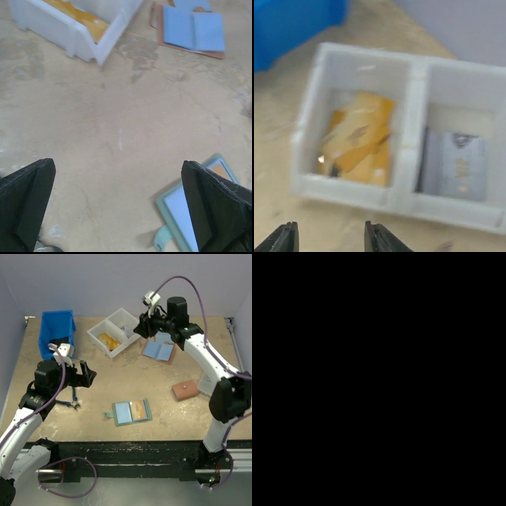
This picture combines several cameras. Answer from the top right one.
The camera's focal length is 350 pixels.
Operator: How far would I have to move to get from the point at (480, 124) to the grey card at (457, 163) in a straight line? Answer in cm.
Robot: They're about 6.7cm apart.
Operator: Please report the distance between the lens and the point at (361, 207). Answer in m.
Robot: 0.411m, roughly.
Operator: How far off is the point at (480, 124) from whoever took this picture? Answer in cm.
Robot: Estimated at 47.8cm.
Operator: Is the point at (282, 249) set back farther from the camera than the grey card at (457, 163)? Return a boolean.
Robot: False
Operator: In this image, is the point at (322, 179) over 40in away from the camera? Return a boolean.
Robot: False
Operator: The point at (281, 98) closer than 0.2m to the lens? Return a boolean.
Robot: False
